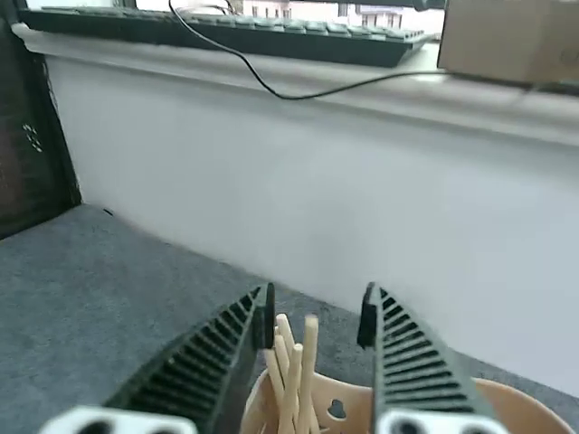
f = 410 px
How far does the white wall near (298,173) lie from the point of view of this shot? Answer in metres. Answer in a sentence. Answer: The estimated depth of the white wall near (298,173) from the camera is 0.422 metres.
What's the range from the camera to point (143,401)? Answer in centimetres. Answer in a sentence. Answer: The depth of point (143,401) is 7.9 centimetres.
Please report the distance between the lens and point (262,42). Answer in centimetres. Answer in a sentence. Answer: Looking through the camera, point (262,42) is about 34.8 centimetres away.
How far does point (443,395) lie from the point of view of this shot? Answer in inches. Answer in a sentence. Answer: The range from the camera to point (443,395) is 3.2 inches.
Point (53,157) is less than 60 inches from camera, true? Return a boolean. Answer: true
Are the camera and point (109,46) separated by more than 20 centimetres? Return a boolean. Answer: true
